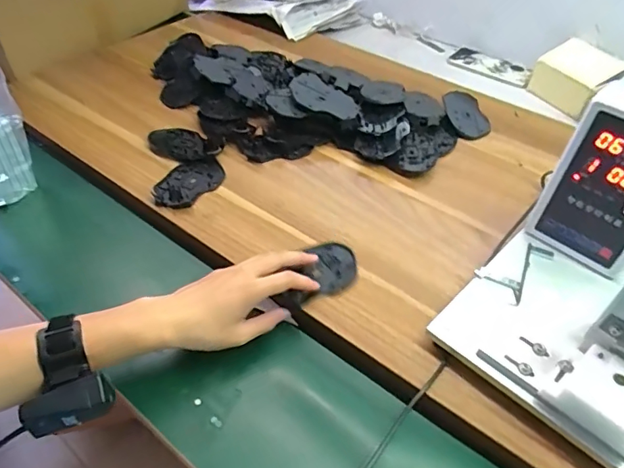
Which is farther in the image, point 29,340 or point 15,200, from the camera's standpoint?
point 15,200

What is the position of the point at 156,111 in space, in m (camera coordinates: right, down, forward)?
(-0.257, -0.203, 0.778)

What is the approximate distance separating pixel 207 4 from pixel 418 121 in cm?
69.3

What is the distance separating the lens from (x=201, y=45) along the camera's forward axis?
896mm

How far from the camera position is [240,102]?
0.770 metres

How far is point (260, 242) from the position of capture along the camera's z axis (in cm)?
59.7

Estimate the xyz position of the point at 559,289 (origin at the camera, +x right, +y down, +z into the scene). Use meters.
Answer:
(0.267, 0.060, 0.528)

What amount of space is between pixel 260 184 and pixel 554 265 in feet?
1.239

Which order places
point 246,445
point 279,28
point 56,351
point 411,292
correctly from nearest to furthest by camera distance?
point 56,351 < point 246,445 < point 411,292 < point 279,28

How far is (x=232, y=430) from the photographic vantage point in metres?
0.448

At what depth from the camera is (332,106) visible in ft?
2.441

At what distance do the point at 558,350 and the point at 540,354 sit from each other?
2.1 cm

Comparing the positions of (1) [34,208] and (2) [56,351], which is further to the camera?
(1) [34,208]

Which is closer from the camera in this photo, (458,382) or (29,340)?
(29,340)

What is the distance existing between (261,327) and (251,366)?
0.044 meters

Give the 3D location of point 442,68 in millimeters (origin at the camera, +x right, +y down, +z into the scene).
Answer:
(278, -354, 1035)

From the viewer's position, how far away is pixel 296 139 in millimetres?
727

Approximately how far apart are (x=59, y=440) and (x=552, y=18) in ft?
5.596

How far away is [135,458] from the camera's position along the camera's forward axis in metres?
1.068

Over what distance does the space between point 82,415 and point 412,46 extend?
1.001 m

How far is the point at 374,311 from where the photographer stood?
0.524m

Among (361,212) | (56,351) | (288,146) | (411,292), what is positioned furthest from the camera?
(288,146)

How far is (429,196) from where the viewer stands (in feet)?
2.244
